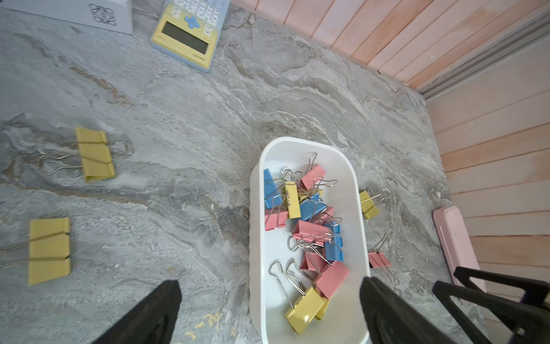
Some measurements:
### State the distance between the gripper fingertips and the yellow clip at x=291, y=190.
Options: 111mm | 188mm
188mm

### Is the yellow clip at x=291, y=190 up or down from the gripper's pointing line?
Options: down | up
down

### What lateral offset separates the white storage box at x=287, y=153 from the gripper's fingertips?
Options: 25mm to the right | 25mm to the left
25mm to the right

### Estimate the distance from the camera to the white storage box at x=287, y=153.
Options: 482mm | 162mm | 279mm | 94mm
279mm

